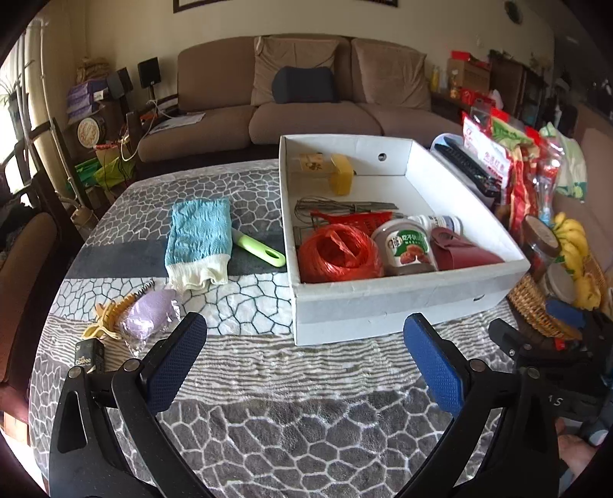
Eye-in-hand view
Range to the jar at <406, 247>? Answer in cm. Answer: about 24.8 cm
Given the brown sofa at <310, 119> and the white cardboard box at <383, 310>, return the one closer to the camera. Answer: the white cardboard box
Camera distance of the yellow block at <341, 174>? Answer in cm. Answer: about 43.0 cm
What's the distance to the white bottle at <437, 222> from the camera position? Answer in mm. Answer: about 338 mm
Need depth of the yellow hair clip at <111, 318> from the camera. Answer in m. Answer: about 0.251 m
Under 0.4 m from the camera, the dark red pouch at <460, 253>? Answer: yes
